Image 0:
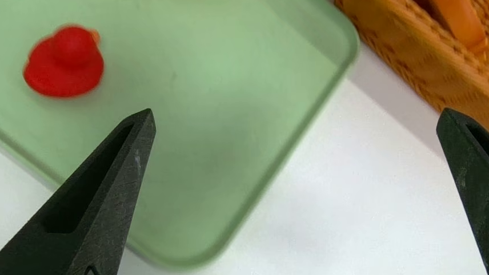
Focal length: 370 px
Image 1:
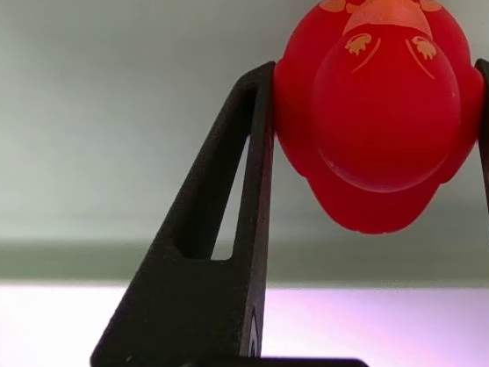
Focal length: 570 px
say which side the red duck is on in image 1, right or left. Right
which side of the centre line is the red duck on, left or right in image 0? Left
